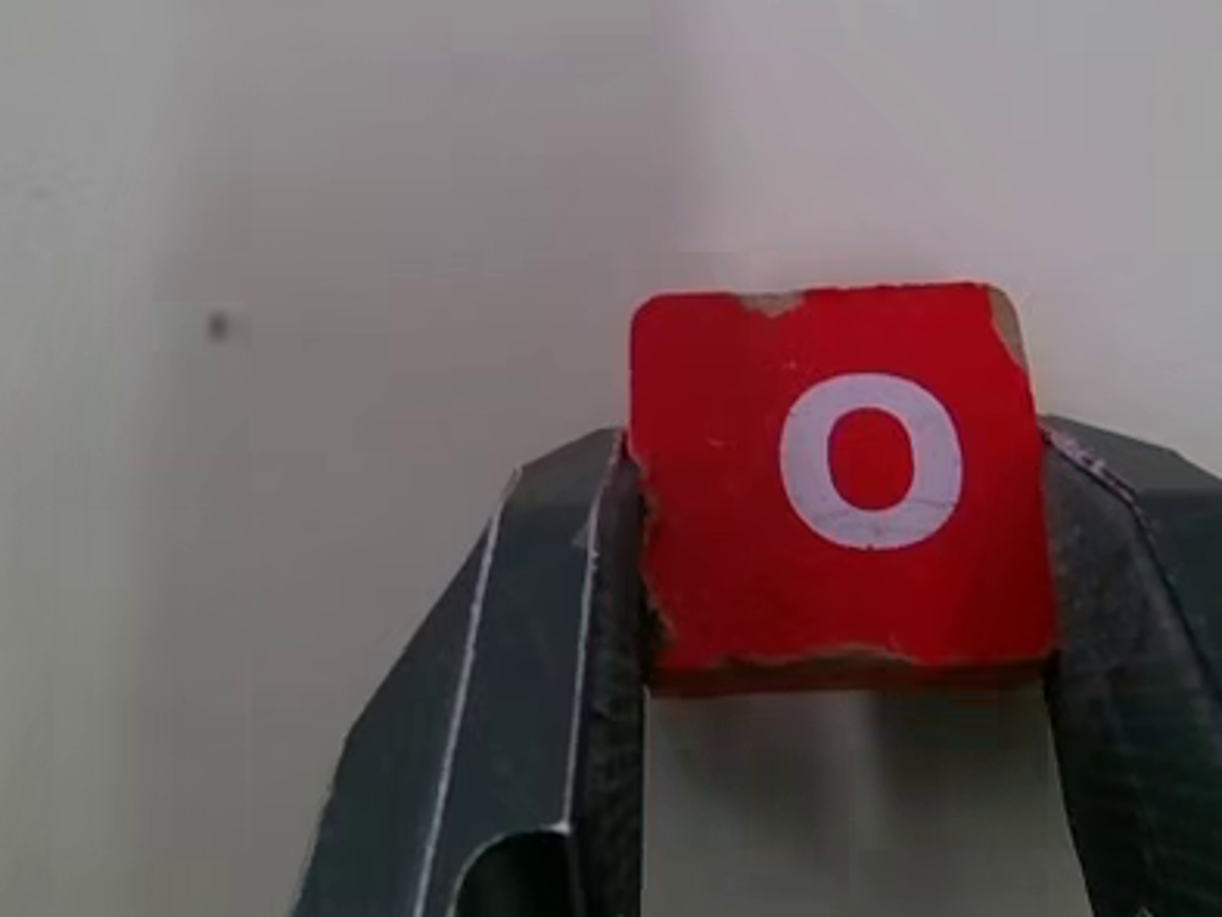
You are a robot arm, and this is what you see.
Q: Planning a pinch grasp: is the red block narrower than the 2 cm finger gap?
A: nope
